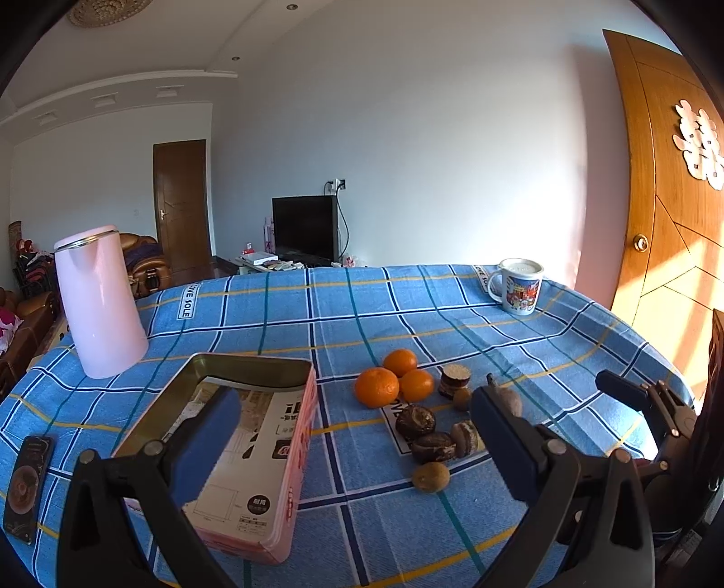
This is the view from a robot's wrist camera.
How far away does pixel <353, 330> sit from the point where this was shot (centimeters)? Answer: 44
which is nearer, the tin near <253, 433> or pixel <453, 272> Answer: tin near <253, 433>
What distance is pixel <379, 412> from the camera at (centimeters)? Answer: 27
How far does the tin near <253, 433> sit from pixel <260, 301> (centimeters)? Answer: 28
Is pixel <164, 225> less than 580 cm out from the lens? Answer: yes
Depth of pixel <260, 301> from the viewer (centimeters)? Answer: 47
